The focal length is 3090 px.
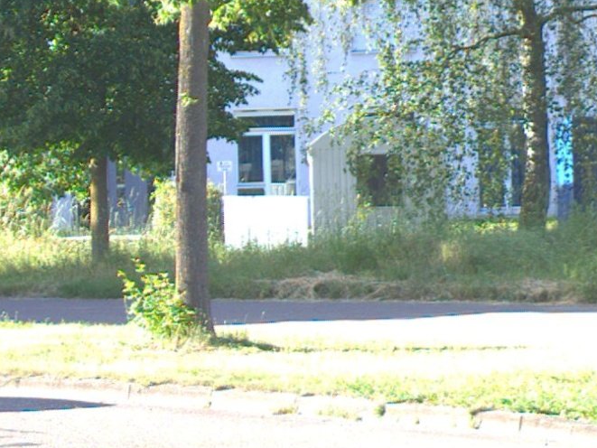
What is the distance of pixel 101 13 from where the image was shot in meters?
39.8

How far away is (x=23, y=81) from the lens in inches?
1652

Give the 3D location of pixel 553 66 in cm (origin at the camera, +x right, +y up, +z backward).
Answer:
(351, 216, -4272)

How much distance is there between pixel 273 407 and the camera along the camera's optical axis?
68.1 feet

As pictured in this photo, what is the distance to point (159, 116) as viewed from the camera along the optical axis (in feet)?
127

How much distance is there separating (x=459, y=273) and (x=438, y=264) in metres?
0.77

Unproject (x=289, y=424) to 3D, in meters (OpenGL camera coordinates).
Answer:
(-0.06, -1.25, -19.44)

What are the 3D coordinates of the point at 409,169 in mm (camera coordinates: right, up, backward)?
(1741, 852, -48337)

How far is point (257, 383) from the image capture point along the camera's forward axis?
842 inches

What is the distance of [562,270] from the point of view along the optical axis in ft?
106

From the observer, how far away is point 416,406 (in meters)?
19.6

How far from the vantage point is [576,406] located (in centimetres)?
1879

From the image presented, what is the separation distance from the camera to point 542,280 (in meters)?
31.8
